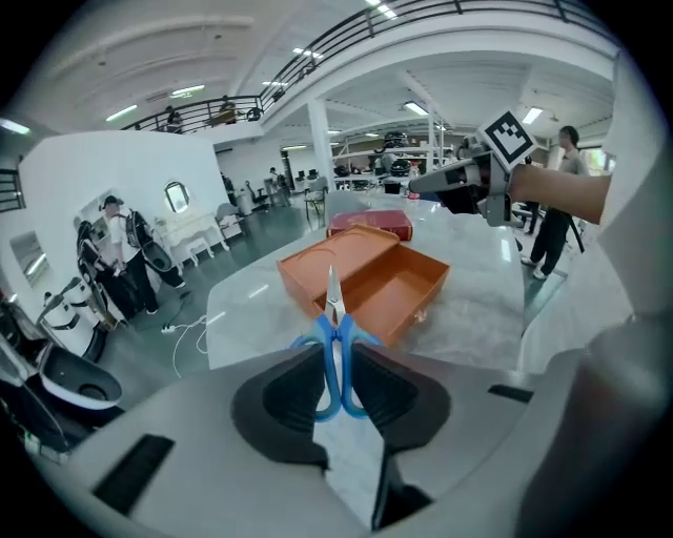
- Please report the distance between the lens and the open orange box.
- Its depth is about 0.34 m.
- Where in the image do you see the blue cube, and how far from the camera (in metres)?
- I don't see a blue cube.
